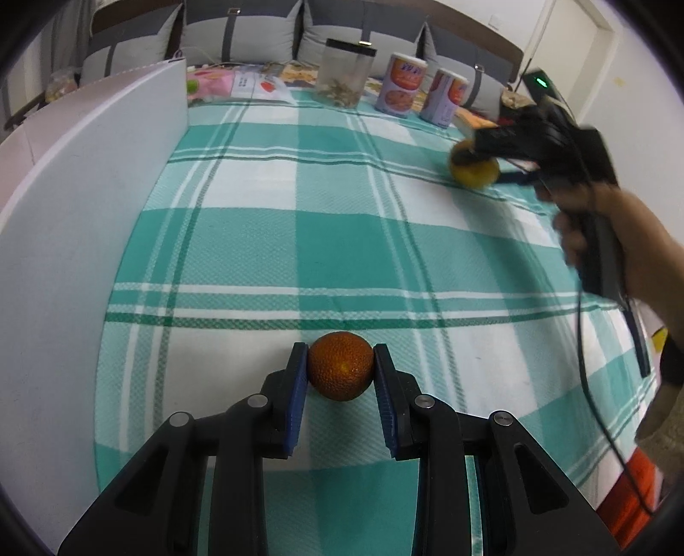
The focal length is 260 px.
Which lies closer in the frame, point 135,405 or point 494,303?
point 135,405

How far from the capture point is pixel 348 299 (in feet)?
0.532

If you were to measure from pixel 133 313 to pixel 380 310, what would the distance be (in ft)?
0.510

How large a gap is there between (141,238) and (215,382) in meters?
0.123

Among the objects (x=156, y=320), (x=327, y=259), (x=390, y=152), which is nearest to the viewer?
(x=156, y=320)

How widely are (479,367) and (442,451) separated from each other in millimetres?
122

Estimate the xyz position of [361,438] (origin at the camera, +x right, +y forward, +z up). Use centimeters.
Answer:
(1.2, 11.7, -7.8)

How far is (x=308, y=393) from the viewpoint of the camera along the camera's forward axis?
125mm

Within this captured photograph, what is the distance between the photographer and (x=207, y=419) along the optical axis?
6.8 centimetres

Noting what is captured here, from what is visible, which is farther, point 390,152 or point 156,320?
point 390,152

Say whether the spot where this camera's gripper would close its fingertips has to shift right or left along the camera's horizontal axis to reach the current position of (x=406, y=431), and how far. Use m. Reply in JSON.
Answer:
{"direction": "right", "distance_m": 0.020}

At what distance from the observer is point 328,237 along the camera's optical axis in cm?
18.8

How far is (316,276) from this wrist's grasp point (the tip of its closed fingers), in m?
0.056

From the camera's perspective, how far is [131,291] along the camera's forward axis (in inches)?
5.16

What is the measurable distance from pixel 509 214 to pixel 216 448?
368 millimetres

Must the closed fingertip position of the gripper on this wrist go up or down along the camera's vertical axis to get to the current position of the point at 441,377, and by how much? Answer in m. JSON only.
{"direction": "down", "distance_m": 0.022}

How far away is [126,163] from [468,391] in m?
0.280

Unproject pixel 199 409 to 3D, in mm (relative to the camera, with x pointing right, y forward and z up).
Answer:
(-70, 108, -63)

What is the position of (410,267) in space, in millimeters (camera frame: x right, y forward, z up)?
(52, 188, 11)

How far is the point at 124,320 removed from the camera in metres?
0.121

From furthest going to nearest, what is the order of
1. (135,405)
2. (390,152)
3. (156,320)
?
1. (390,152)
2. (156,320)
3. (135,405)

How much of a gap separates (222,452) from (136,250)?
0.541ft

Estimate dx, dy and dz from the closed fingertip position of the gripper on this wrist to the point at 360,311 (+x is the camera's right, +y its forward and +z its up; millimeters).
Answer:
(13, 28, 18)

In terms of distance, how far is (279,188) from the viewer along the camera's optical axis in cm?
21.0

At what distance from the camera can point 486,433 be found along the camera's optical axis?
2.43 inches

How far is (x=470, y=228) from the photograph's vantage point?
0.238m
